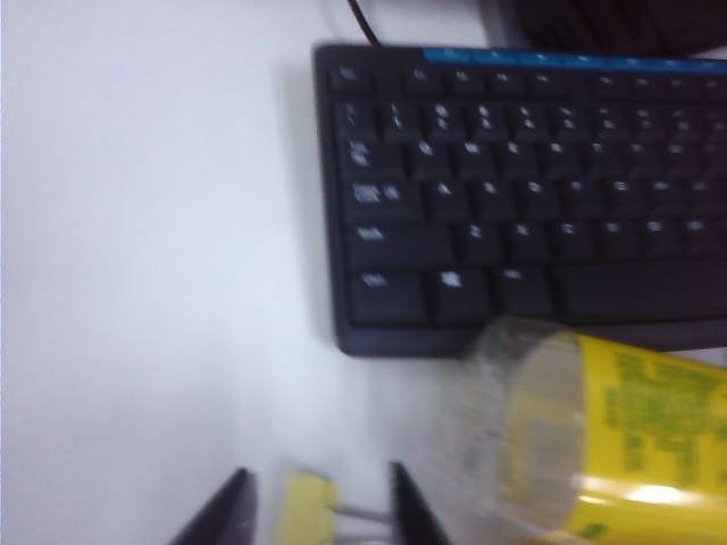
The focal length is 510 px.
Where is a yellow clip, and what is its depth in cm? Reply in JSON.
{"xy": [311, 496], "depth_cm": 16.0}
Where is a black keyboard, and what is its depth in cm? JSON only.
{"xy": [549, 186], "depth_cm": 20.5}
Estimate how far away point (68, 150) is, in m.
0.218
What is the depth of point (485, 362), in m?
0.144
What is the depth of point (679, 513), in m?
0.124
